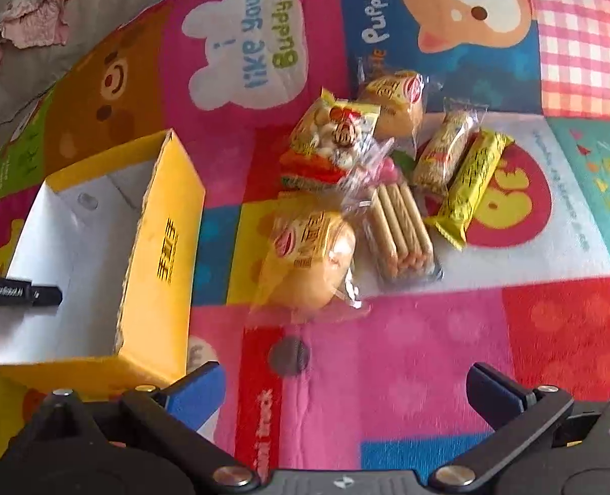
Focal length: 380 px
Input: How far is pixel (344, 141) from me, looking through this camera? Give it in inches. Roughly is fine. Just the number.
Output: 10
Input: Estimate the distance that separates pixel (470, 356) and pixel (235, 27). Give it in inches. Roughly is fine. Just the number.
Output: 15
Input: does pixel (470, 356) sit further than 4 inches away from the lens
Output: Yep.
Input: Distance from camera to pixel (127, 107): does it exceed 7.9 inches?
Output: Yep.
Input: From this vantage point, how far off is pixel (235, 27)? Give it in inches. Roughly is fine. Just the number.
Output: 13
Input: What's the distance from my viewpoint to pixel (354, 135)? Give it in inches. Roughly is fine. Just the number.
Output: 10
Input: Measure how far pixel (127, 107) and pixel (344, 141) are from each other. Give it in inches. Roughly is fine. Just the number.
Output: 11
